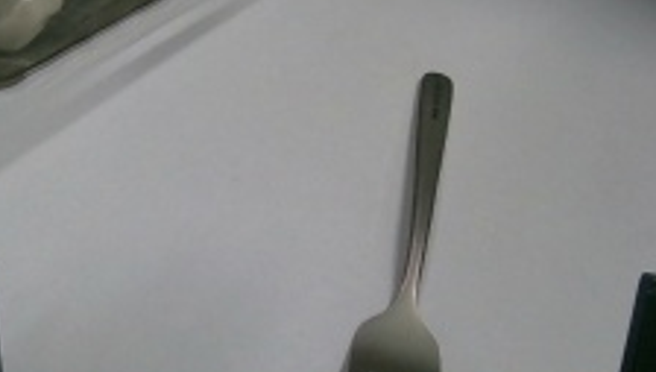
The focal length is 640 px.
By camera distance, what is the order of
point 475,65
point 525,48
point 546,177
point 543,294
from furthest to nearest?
point 525,48 > point 475,65 > point 546,177 > point 543,294

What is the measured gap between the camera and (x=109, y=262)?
6.64 inches

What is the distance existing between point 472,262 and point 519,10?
19.3 cm

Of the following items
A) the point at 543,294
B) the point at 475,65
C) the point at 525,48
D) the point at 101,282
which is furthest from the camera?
the point at 525,48

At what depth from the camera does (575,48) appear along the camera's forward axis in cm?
32.5

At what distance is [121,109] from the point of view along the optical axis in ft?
0.725

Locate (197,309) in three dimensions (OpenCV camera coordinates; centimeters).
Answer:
(-3.4, 3.2, 16.3)

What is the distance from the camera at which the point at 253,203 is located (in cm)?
19.8

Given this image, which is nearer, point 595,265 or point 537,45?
point 595,265

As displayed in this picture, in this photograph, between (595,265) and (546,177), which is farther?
(546,177)

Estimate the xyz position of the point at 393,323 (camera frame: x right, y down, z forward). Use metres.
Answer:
(0.017, 0.037, 0.171)

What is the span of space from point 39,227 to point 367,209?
0.100 metres

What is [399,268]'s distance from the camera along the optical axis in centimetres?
19.0

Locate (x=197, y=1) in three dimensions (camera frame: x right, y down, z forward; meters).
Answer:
(-0.059, -0.083, 0.290)

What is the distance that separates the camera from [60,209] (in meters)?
0.179

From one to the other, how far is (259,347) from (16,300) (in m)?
0.064

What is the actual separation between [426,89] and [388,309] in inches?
4.51

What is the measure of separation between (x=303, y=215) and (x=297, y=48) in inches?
4.00

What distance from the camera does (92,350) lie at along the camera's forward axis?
5.76 inches

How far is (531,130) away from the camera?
0.262 m

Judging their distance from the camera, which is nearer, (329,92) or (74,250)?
(74,250)

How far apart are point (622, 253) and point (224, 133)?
13.7cm

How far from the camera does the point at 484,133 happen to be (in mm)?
253
